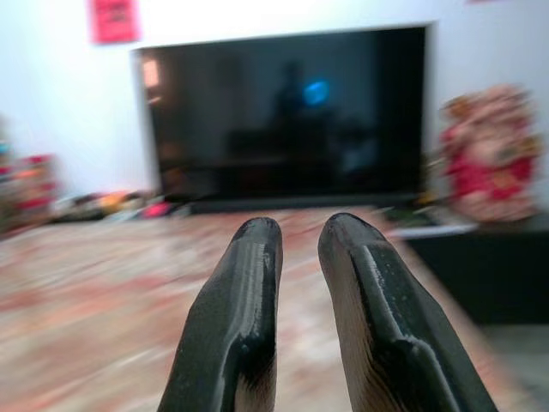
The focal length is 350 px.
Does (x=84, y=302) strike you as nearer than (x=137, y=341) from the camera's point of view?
No

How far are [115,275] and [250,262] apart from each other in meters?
0.535

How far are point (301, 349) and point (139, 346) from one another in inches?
6.69

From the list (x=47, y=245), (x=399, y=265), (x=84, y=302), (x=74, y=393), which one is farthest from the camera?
(x=47, y=245)

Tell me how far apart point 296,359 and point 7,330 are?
35.0 cm

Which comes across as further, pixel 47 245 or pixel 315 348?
pixel 47 245

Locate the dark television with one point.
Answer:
(283,121)

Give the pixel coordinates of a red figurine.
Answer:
(488,154)

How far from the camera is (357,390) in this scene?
7.0cm

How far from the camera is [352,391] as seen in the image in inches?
2.93

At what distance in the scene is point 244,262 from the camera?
2.84 inches

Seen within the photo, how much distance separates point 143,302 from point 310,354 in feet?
0.782

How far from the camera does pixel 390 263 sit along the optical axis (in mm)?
69

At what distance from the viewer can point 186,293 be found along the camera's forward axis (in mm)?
466

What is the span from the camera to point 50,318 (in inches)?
16.98

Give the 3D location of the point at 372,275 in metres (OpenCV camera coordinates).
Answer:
(0.018, 0.014, 0.066)

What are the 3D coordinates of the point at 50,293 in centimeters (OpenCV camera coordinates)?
(-32.2, 12.7, 49.2)

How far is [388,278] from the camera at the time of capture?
6.6 centimetres

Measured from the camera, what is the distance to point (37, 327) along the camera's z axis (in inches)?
16.21
